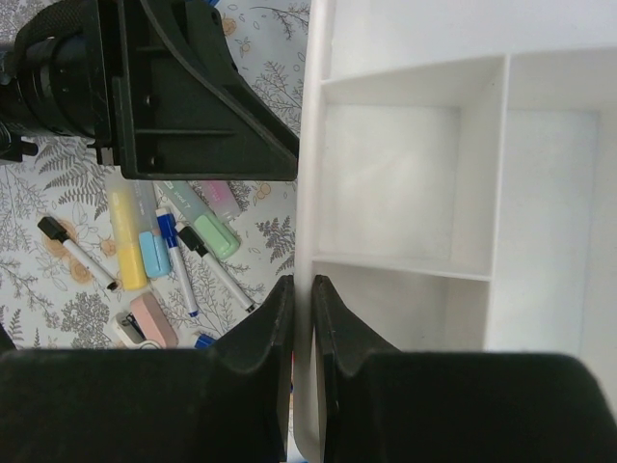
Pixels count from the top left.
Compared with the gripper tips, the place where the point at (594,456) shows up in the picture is lower.
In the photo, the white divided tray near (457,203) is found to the right of the gripper.
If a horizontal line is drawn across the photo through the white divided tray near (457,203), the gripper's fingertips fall below it.
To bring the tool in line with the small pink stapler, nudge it left.
